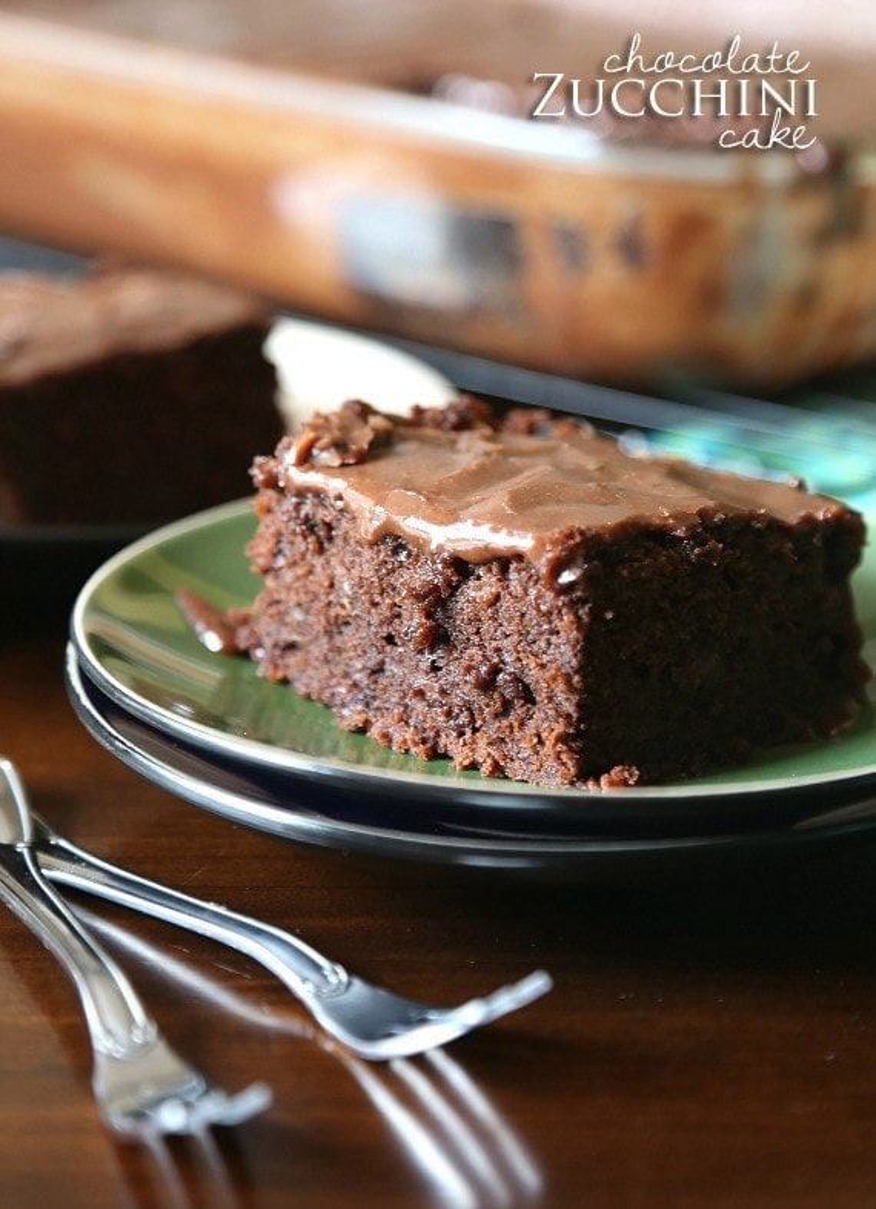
[request] Could you tell me how far apart the fork handle at (195,919) and the silver fork at (291,959) really are?
[reply] about 1.9 cm
[request] Next: overall length of the slice of chocolate cake at (547,595).
[reply] about 9.2 cm
[request] What's the depth to the fork handle at (195,919)?
[reply] about 36.7 cm
